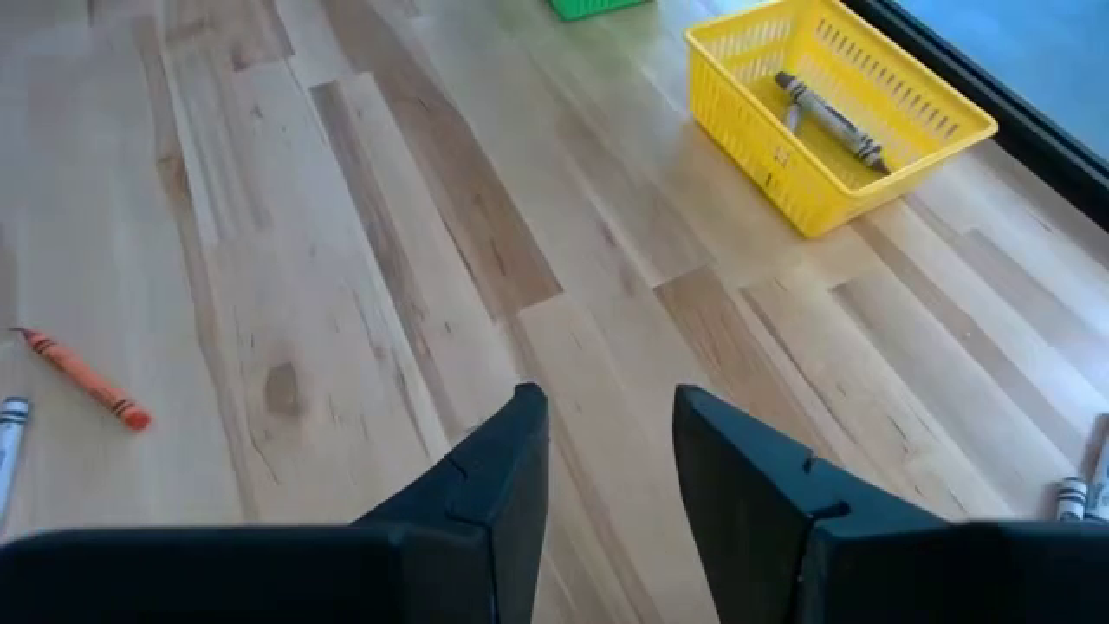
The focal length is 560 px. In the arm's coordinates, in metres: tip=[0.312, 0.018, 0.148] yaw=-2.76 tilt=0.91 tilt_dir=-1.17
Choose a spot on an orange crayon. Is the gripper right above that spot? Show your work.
Orange crayon: pixel (59, 356)
Where the gripper would land: (595, 547)
Error right in the picture ~ -0.267 m
Error up in the picture ~ 0.084 m
Picture right, in the arm's axes = (cos(yaw), sin(yaw)) = (cos(-2.76), sin(-2.76)) = (-0.928, -0.372)
Picture up, in the arm's axes = (-sin(yaw), cos(yaw)) = (0.372, -0.928)
Move = error right * picture right + error up * picture up = -0.267 * (-0.928, -0.372) + 0.084 * (0.372, -0.928) = (0.279, 0.021) m
Target = tip + move = (0.312, 0.018) + (0.279, 0.021) = (0.591, 0.039) m
Distance to move = sqrt(0.279**2 + 0.021**2) = 0.280 m
Lined up (within 0.02 m)? 0.280 >= 0.02, so no
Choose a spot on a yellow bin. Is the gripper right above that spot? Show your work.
Yellow bin: pixel (803, 37)
Where the gripper would land: (595, 547)
Error right in the picture ~ 0.149 m
Error up in the picture ~ 0.321 m
Picture right, in the arm's axes = (cos(yaw), sin(yaw)) = (cos(-2.76), sin(-2.76)) = (-0.928, -0.372)
Picture up, in the arm's axes = (-sin(yaw), cos(yaw)) = (0.372, -0.928)
Move = error right * picture right + error up * picture up = 0.149 * (-0.928, -0.372) + 0.321 * (0.372, -0.928) = (-0.019, -0.353) m
Target = tip + move = (0.312, 0.018) + (-0.019, -0.353) = (0.293, -0.335) m
Distance to move = sqrt((-0.019)**2 + (-0.353)**2) = 0.354 m
Lined up (within 0.02 m)? 0.354 >= 0.02, so no
